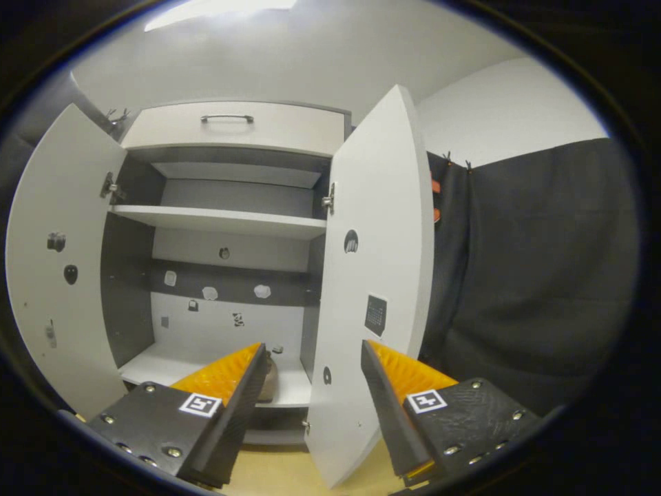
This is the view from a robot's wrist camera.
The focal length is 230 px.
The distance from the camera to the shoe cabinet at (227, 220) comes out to 16.1 inches.
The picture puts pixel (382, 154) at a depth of 8.7 inches.
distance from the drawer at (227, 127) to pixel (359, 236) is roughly 14.6 inches
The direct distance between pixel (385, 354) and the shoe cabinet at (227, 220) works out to 15.8 inches.
